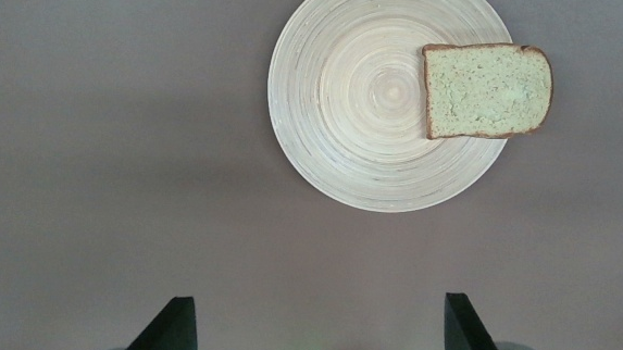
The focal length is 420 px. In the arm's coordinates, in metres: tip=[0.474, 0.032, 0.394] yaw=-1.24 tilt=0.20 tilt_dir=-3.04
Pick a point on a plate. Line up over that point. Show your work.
Plate: pixel (347, 89)
Where the gripper would land: (354, 105)
Offset right in the picture ≈ -0.009 m
Offset up in the picture ≈ 0.021 m
Picture right, in the arm's axes = (cos(yaw), sin(yaw)) = (cos(-1.24), sin(-1.24)) = (0.325, -0.946)
Picture up, in the arm's axes = (-sin(yaw), cos(yaw)) = (0.946, 0.325)
Move = offset right × picture right + offset up × picture up = -0.009 × (0.325, -0.946) + 0.021 × (0.946, 0.325) = (0.017, 0.015) m
Target = tip + move = (0.474, 0.032) + (0.017, 0.015) = (0.491, 0.047) m
Distance to move = √(0.017² + 0.015²) = 0.023 m
Lined up before moving (within 0.02 m)? 0.023 ≥ 0.02, so no
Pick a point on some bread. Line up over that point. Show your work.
Bread: pixel (491, 89)
Where the gripper would land: (354, 105)
Offset right in the picture ≈ 0.161 m
Offset up in the picture ≈ 0.025 m
Picture right, in the arm's axes = (cos(yaw), sin(yaw)) = (cos(-1.24), sin(-1.24)) = (0.325, -0.946)
Picture up, in the arm's axes = (-sin(yaw), cos(yaw)) = (0.946, 0.325)
Move = offset right × picture right + offset up × picture up = 0.161 × (0.325, -0.946) + 0.025 × (0.946, 0.325) = (0.076, -0.144) m
Target = tip + move = (0.474, 0.032) + (0.076, -0.144) = (0.550, -0.112) m
Distance to move = √(0.076² + (-0.144)²) = 0.163 m
Lined up before moving (within 0.02 m)? 0.163 ≥ 0.02, so no
